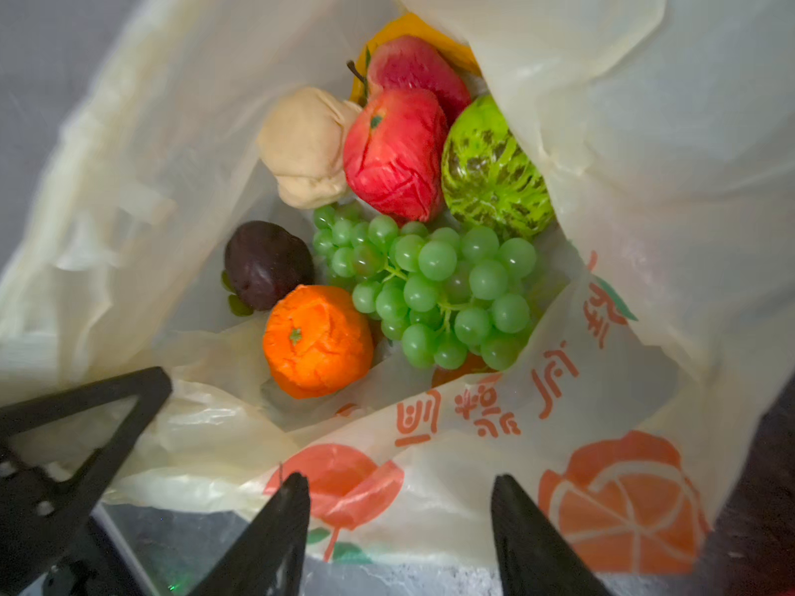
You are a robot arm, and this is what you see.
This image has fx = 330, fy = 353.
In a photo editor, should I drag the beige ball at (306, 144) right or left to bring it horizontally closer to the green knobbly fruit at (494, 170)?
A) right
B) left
A
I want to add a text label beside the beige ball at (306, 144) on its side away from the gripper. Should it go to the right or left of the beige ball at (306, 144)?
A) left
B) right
A
